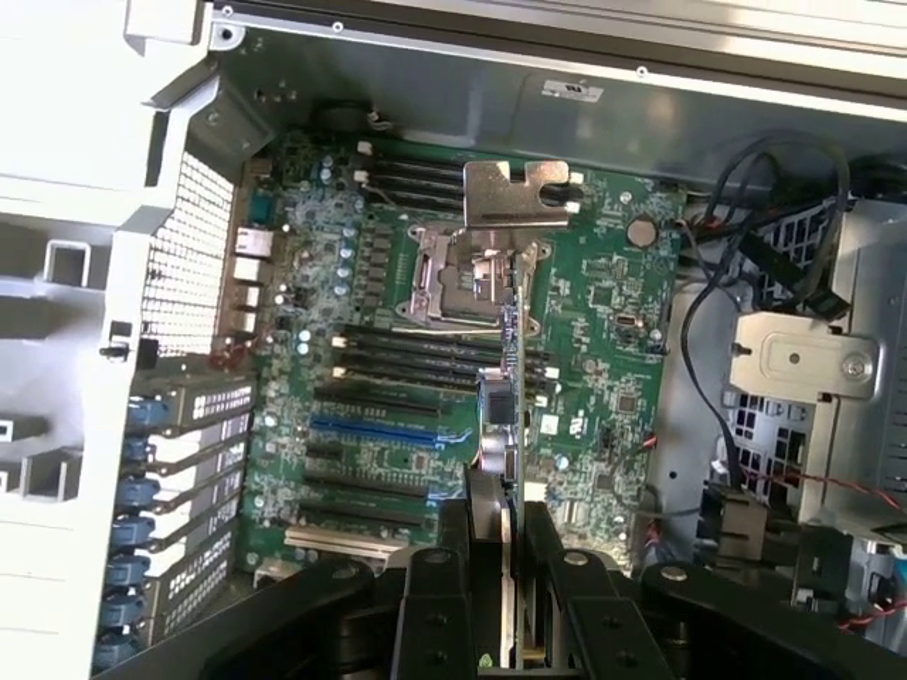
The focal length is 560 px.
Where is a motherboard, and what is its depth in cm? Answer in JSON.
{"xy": [376, 336], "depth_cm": 39.4}
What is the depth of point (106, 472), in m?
0.250
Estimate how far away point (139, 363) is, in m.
0.255
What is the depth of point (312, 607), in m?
0.092
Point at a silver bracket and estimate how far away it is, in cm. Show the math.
Pixel: (788, 357)
Edges: (736, 350), (876, 370)
Span in pixels = √((876 - 736)² + (370 - 350)²) = 141 px
Actual span ≈ 8.0 cm
Depth = focal length × actual span / span in pixels = 560 × 8.0 / 141 = 31.8 cm
